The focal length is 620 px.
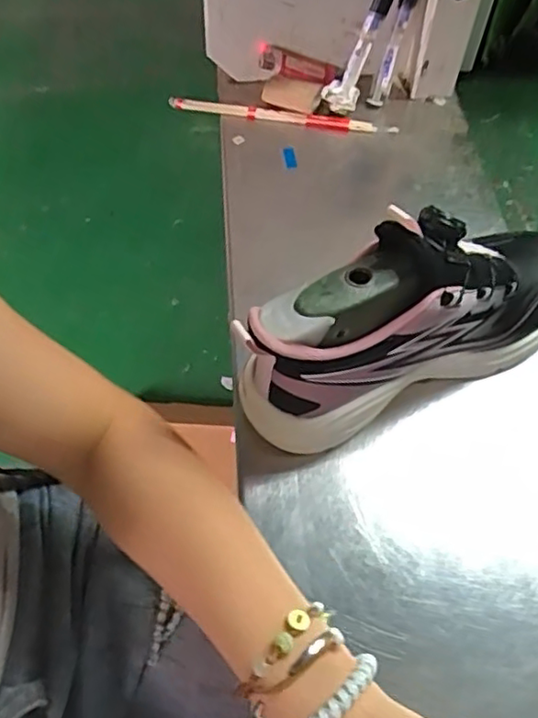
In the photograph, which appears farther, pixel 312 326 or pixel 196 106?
pixel 196 106

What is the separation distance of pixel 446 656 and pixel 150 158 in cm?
161.5

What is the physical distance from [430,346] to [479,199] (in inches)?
8.57

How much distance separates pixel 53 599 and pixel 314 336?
27.4 cm

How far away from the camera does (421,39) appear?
23.26 inches

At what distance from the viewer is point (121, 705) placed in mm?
424

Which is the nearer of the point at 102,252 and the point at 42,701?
the point at 42,701

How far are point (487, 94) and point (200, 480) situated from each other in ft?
1.802

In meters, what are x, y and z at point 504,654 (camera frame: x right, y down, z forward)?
(0.133, 0.168, 0.359)

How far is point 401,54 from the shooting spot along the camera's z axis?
2.045 feet

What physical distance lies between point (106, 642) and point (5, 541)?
0.326 feet

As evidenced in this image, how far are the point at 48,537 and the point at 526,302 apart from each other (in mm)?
385

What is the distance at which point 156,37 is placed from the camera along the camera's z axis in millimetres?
1955

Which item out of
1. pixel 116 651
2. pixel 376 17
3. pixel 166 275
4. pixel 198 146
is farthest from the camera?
pixel 198 146

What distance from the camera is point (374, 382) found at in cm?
39.1

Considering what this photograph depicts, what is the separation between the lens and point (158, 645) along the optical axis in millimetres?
420

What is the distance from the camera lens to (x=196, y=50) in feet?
6.176

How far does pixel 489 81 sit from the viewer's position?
68.4 centimetres

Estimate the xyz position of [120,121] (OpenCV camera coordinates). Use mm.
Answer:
(-448, -706, 1859)

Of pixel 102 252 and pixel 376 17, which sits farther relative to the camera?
pixel 102 252

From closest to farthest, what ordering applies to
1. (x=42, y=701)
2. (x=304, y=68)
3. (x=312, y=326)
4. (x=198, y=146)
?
(x=312, y=326) → (x=42, y=701) → (x=304, y=68) → (x=198, y=146)

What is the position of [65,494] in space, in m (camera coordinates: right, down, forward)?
(-0.168, 0.112, 0.502)

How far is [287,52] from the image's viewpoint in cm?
61.8
